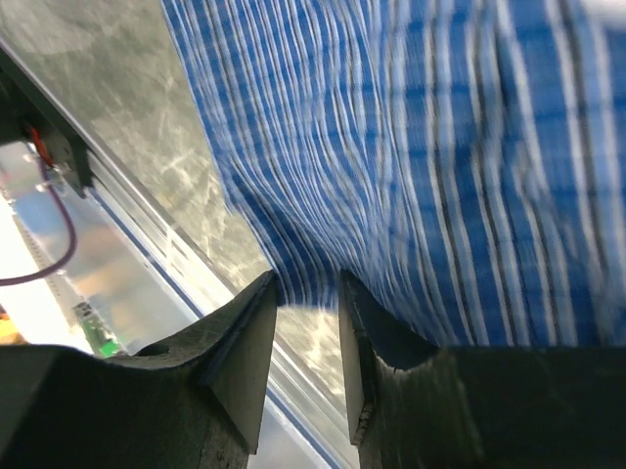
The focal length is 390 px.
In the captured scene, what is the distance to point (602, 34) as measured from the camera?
0.219 feet

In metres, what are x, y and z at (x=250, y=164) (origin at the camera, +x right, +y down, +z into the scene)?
(-0.027, -0.027, 0.151)

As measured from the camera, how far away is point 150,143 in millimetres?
219

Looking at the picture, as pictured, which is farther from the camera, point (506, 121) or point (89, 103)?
point (89, 103)

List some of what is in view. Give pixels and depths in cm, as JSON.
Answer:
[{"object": "blurred blue cloth", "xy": [440, 147], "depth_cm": 9.5}]

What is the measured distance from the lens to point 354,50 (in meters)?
0.102

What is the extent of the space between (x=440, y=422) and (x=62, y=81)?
0.323m

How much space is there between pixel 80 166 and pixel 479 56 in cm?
31.8

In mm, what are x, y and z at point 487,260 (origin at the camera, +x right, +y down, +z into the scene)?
(44, 7, 102)

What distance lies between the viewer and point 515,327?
10.4cm

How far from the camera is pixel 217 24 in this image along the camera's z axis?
0.420ft

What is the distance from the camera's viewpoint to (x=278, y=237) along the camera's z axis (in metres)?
0.159

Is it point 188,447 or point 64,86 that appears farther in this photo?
point 64,86

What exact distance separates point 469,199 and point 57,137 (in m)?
0.326

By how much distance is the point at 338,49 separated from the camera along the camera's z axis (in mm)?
106

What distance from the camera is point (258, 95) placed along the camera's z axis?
0.135m

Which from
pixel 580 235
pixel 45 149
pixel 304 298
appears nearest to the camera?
pixel 580 235

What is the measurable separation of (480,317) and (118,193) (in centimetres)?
28.1
